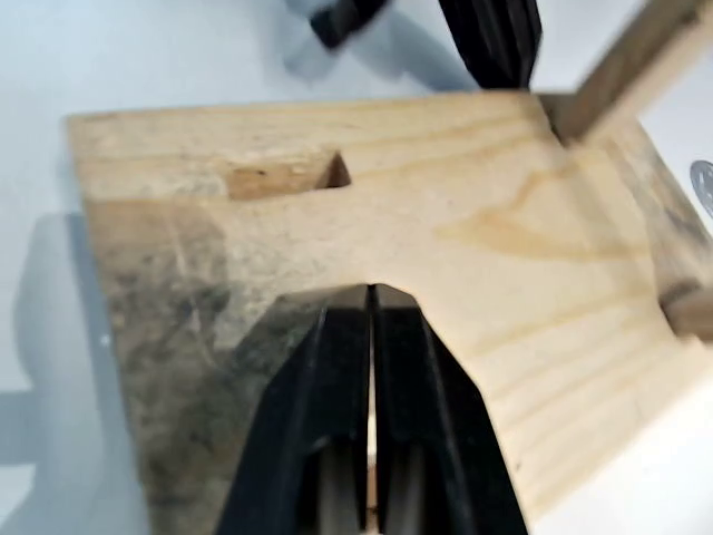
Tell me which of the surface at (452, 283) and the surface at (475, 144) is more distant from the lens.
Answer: The surface at (475, 144)
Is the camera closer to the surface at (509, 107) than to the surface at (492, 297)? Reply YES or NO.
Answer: NO
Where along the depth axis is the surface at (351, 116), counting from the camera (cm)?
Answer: 12.7 cm
